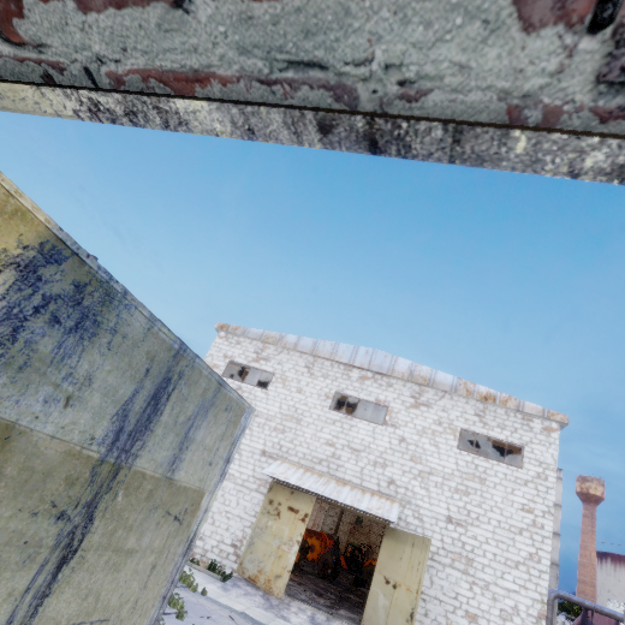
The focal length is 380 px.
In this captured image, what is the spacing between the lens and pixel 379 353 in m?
20.4

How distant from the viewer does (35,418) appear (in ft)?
5.59

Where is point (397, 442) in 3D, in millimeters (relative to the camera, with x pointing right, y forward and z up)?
(4115, 18040, -6318)

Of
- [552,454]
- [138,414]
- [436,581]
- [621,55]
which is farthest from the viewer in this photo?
[552,454]

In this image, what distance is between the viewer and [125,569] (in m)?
2.32

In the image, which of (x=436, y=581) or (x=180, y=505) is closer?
(x=180, y=505)

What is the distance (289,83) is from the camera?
78cm

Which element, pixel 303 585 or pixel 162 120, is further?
pixel 303 585

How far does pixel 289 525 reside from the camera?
52.8 feet

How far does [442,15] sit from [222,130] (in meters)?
0.51

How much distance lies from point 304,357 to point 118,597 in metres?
19.1

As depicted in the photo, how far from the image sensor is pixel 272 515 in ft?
55.6

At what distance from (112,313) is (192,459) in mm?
1310

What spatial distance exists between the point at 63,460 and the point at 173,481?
90cm

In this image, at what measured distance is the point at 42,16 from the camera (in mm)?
875

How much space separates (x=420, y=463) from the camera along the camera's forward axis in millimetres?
17377

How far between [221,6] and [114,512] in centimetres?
241

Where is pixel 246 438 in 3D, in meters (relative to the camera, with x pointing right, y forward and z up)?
(-3.26, 19.44, -6.42)

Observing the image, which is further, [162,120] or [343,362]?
[343,362]

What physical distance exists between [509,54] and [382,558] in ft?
60.4

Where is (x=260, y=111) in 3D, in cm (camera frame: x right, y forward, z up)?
(-11, 83, 42)

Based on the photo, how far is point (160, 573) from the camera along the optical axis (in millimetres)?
2626

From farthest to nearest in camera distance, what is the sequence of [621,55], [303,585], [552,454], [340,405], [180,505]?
[340,405], [303,585], [552,454], [180,505], [621,55]
